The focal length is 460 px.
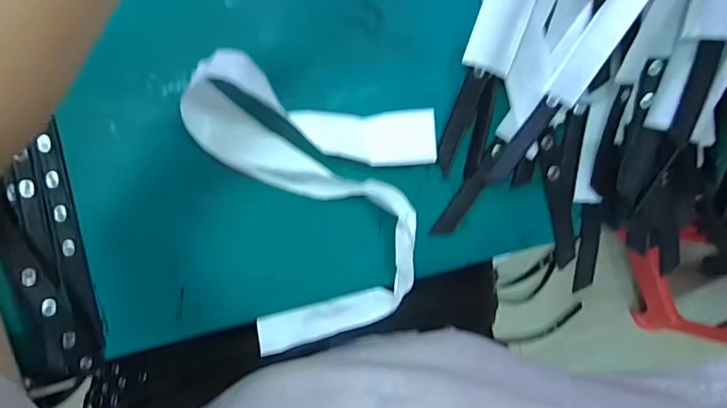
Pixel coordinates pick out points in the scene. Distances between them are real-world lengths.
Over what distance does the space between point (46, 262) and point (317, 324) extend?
0.771ft

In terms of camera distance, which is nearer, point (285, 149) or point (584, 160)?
point (285, 149)

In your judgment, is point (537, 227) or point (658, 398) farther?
point (537, 227)

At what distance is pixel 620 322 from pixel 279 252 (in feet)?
3.743

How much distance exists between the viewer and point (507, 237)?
448mm

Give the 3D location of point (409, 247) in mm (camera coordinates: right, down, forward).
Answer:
(41, 39, 410)

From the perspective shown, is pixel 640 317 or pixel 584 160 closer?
pixel 584 160

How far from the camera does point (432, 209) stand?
0.433m

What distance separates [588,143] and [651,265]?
787 millimetres

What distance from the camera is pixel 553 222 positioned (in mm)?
450

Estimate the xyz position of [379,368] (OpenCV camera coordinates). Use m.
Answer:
(0.010, 0.105, 0.294)

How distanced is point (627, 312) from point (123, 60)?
1.303 metres

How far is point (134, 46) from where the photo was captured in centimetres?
38.5

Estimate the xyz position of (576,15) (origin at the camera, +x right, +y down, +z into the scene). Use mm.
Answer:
(195, -172, 421)

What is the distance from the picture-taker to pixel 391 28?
1.375ft

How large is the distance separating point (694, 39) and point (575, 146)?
124 millimetres

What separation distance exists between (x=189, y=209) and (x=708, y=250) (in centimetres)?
98.5

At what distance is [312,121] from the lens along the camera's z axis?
40.6 cm

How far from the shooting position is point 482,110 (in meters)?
0.421

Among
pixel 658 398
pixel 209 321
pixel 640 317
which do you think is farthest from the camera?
pixel 640 317

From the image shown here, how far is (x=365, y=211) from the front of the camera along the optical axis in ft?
1.414

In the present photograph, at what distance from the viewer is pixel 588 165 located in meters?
0.441

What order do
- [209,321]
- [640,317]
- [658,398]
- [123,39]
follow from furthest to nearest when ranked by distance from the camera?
[640,317] > [209,321] > [123,39] > [658,398]
